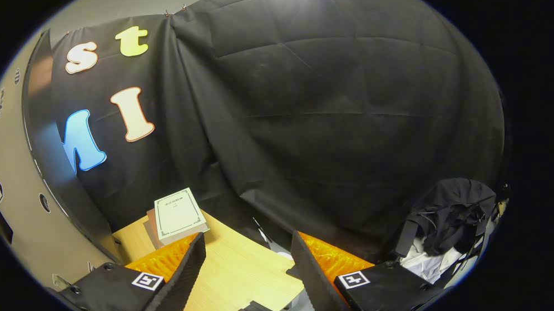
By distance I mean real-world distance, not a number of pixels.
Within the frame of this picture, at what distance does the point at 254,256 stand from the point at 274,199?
40.5 centimetres

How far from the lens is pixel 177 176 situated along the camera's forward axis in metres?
0.824

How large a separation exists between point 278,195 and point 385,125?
0.609 meters

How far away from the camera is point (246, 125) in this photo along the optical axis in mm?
788

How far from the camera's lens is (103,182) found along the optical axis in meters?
0.489

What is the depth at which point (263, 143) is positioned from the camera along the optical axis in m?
0.795

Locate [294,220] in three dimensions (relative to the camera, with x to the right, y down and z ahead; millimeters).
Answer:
(101, 381, 861)

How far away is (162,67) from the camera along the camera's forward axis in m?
0.703

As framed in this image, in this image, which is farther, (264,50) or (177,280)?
(264,50)

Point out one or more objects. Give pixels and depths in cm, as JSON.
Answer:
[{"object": "cream-covered book", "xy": [177, 215], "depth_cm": 49.2}]

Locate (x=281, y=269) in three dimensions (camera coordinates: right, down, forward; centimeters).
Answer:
(3.1, 38.7, 43.4)

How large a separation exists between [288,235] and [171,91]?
1138mm

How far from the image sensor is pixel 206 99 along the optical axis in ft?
2.564

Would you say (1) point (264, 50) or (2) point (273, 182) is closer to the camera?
(1) point (264, 50)

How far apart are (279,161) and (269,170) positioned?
0.251 ft

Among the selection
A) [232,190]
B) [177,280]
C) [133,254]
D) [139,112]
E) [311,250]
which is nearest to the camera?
[177,280]

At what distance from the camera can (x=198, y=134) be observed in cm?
85.5

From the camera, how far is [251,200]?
866 mm
